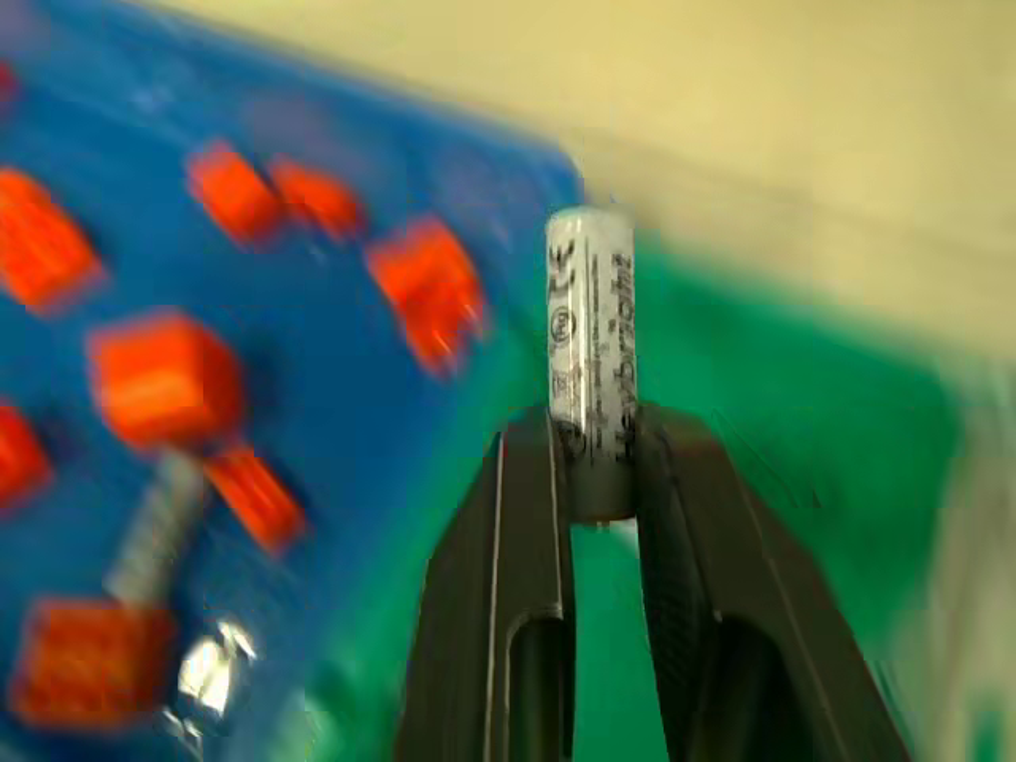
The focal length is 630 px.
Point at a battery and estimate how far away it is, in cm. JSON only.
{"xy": [588, 340], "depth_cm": 9.4}
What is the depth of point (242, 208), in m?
0.239
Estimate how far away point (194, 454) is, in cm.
20.8
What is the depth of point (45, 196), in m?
0.260
